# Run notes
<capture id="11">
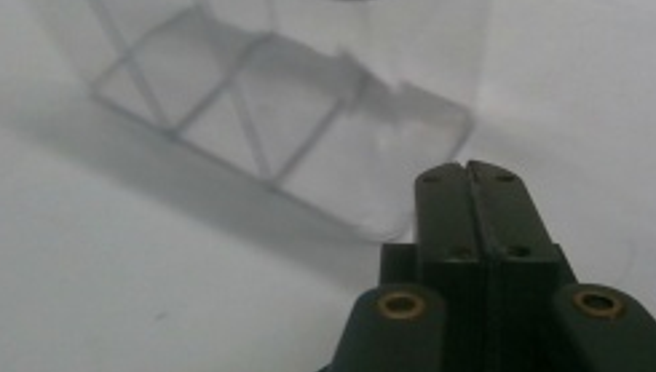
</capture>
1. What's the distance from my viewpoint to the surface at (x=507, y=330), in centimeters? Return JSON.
{"estimate_cm": 7.5}
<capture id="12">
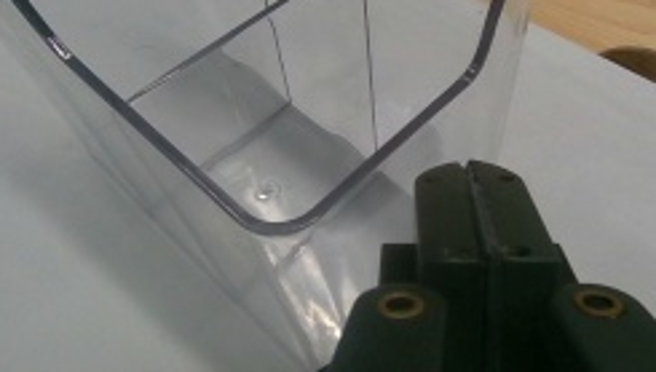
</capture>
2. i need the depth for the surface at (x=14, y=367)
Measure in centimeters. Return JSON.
{"estimate_cm": 16.7}
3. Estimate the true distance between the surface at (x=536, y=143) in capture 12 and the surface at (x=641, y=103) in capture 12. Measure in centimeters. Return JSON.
{"estimate_cm": 4.3}
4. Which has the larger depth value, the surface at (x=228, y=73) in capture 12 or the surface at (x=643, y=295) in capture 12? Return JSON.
{"estimate": "surface at (x=228, y=73) in capture 12"}
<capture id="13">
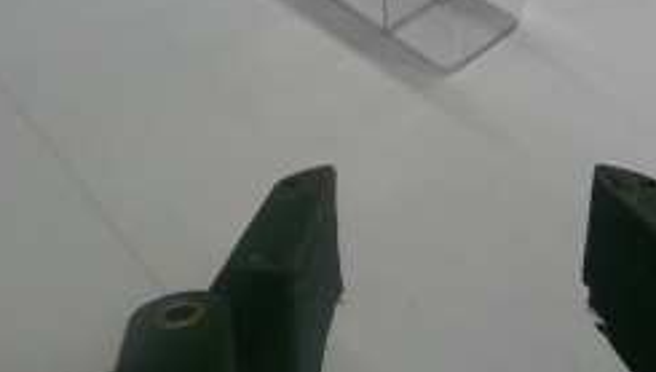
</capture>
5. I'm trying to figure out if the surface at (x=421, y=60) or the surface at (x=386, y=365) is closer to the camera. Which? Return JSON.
{"estimate": "surface at (x=386, y=365)"}
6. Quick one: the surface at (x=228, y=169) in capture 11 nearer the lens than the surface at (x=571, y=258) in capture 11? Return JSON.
{"estimate": false}
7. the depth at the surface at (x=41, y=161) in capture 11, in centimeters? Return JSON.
{"estimate_cm": 20.2}
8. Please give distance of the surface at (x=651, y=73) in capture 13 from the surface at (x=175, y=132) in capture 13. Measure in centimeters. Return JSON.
{"estimate_cm": 22.4}
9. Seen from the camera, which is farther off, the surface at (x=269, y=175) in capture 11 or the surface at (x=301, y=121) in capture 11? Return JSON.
{"estimate": "surface at (x=269, y=175) in capture 11"}
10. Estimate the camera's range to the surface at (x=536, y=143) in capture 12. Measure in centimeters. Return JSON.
{"estimate_cm": 18.7}
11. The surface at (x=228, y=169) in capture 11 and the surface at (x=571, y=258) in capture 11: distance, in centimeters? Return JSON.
{"estimate_cm": 10.8}
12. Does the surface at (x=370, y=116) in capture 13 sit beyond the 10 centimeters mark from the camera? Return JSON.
{"estimate": true}
